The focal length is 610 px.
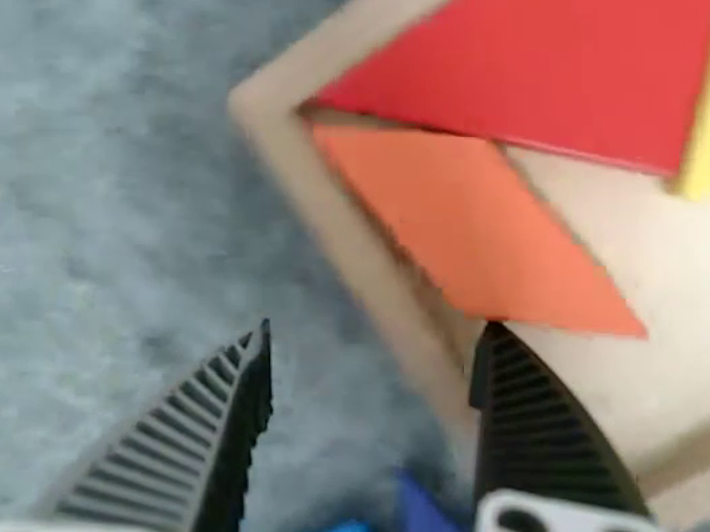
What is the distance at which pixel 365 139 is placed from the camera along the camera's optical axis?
11.7 centimetres

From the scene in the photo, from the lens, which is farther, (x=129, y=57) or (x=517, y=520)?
(x=129, y=57)

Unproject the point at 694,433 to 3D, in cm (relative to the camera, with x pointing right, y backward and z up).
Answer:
(6.9, -12.7, -3.4)

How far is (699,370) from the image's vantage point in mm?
125

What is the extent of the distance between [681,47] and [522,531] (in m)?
0.09

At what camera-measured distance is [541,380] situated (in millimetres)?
104

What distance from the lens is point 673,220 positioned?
0.12 metres

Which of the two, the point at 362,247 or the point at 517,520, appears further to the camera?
the point at 362,247

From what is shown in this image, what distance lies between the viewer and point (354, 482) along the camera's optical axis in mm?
134

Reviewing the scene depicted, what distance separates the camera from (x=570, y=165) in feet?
0.39

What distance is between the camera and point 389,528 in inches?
5.34

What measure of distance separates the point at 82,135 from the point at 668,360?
0.13 m

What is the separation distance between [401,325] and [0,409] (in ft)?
0.31

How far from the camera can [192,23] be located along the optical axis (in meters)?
0.12

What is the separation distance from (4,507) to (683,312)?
15.6 centimetres

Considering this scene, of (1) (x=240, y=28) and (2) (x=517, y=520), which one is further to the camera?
(1) (x=240, y=28)

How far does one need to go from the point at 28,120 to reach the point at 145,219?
32 millimetres

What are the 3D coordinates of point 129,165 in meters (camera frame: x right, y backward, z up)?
(-0.046, -0.122, 0.020)

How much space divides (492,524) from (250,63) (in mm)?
90

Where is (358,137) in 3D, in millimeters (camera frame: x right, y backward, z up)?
(1, -117, 25)

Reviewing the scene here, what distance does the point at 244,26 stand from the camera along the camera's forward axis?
115 millimetres
